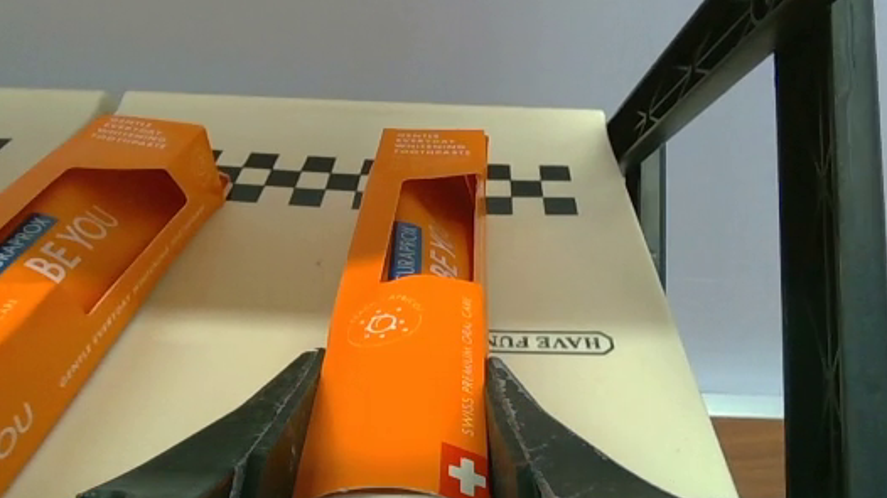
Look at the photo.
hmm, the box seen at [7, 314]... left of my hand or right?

In this image, the box seen at [7, 314] sits on the gripper's left.

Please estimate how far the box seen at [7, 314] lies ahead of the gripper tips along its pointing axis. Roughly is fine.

Only counting the approach direction, the box seen at [7, 314] is forward of the fingertip plane by 9 millimeters.

